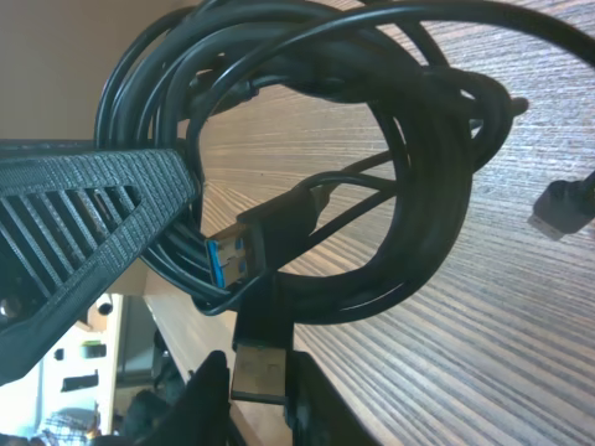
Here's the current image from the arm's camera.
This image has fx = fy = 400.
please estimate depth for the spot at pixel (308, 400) Approximately 0.069 m.
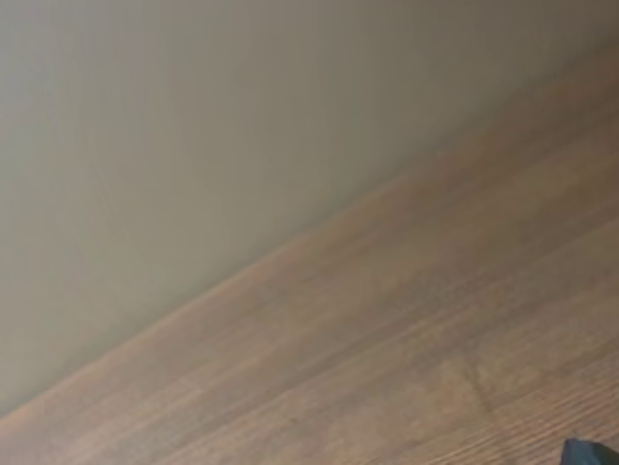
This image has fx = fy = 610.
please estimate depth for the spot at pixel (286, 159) Approximately 0.613 m.
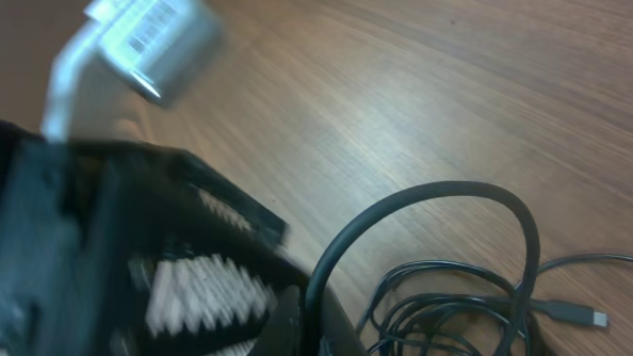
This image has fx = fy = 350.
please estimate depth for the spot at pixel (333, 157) Approximately 0.357 m.
